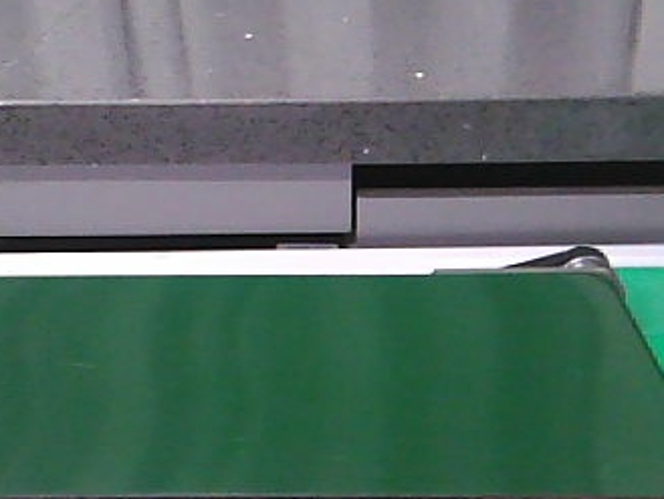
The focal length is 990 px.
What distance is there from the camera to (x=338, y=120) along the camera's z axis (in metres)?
0.572

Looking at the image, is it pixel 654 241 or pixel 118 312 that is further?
pixel 654 241

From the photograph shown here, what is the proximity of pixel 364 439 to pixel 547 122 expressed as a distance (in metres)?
0.309

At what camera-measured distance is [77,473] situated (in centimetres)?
30.2

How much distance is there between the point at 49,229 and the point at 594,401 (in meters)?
0.385

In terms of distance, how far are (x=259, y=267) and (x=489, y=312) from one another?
0.741 ft

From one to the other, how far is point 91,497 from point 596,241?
41.4 cm

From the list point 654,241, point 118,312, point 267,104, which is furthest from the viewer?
point 654,241

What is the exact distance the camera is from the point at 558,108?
57.0 cm

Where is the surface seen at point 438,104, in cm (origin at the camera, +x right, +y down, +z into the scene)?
(6.0, -8.1, 56.9)

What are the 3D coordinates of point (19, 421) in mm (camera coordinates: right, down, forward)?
(-105, 57, 327)

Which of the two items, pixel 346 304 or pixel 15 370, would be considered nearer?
pixel 15 370

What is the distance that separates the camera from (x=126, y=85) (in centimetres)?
59.5

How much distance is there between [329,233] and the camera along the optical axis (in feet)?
2.039

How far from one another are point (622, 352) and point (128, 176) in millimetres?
335

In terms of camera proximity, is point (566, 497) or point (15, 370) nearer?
point (566, 497)

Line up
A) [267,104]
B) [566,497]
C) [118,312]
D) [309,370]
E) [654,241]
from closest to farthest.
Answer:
[566,497], [309,370], [118,312], [267,104], [654,241]

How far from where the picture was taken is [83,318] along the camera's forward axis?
0.392 metres

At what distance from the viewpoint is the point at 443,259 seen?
60.2cm

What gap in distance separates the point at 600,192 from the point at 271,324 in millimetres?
299

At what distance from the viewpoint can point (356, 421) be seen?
0.327 m

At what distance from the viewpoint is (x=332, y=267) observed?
0.593 meters

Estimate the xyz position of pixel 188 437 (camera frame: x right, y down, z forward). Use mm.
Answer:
(-47, 61, 319)
